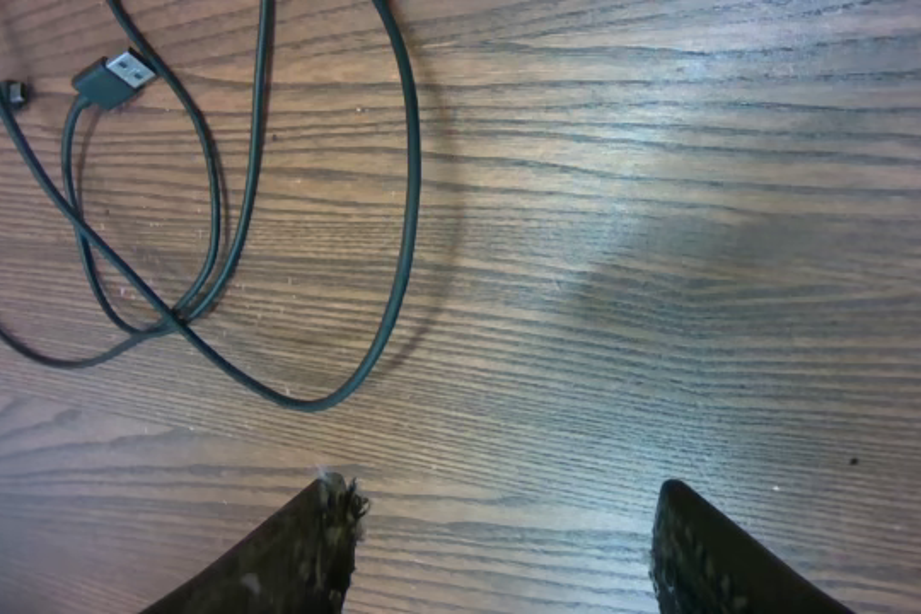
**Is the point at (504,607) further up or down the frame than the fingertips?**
down

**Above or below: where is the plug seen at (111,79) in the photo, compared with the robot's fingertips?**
above

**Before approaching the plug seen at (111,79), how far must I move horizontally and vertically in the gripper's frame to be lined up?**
left: 159 mm, then up: 62 mm

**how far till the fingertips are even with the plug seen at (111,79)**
around 159 mm

